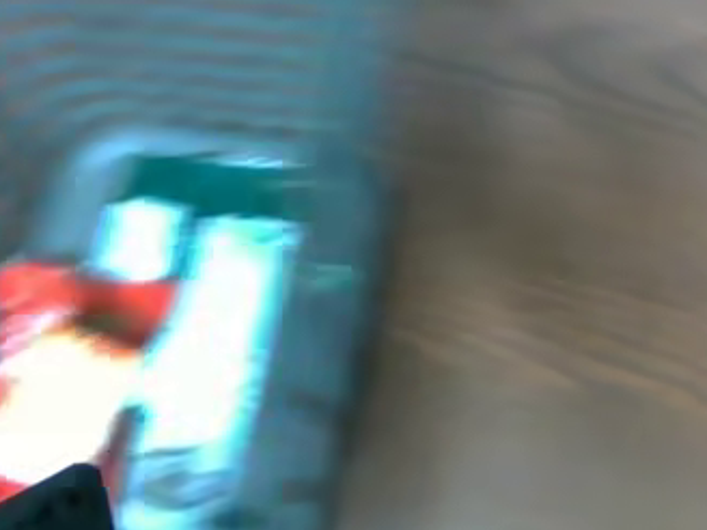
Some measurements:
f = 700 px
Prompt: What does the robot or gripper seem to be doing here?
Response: Probably picking or placing packaged items

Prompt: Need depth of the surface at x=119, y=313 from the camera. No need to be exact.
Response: 18 inches from the camera.

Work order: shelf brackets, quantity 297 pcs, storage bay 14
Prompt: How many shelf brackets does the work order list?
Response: 297 pcs

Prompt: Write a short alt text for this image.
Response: Blurred view of colourful items in a dark container on a wooden surface.

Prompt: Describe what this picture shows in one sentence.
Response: A blurry close view of a dark grey ridged container holding bright white, teal and red items, resting on a brown wood-grain surface.

